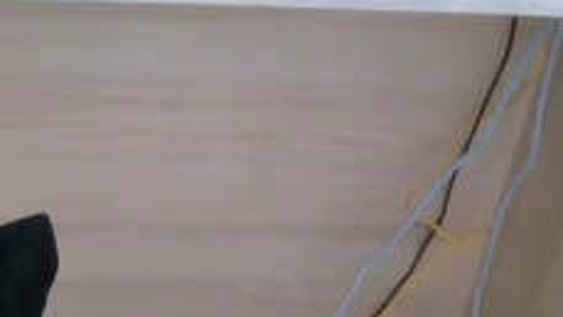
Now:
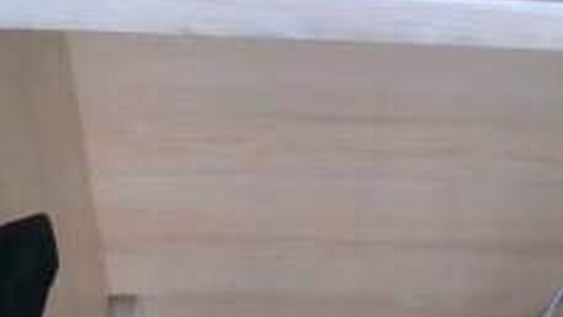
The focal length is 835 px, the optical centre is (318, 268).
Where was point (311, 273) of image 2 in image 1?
[140, 258]
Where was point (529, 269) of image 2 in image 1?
[360, 254]
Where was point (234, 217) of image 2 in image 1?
[49, 201]
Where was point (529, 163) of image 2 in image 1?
[332, 146]
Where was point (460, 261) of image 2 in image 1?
[288, 246]
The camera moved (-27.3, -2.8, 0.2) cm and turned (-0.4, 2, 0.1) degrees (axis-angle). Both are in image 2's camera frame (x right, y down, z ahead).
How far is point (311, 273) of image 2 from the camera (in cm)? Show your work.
In image 1: (140, 258)
Lens distortion: small
Without the rotation = (140, 258) rotated by (0.4, -2, -0.1) degrees = (109, 252)
Parallax in x = 109 - 311 = -202 px
Pixels from centre = 109 - 318 = -209 px
Depth = (focal length * move right - pixels from centre * move ahead) / parallax = (835 * (-27.3) - (-209) * 0.2) / (-202) = (-22795.5 - (-41.8)) / (-202) = -22753.7 / (-202) = 112.6 cm
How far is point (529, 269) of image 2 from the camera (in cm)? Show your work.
In image 1: (360, 254)
Lens distortion: small
Without the rotation = (360, 254) rotated by (0.4, -2, -0.1) degrees = (331, 248)
Parallax in x = 331 - 529 = -198 px
Pixels from centre = 331 - 318 = 13 px
Depth = (focal length * move right - pixels from centre * move ahead) / parallax = (835 * (-27.3) - 13 * 0.2) / (-198) = (-22795.5 - 2.6) / (-198) = -22798.1 / (-198) = 115.1 cm
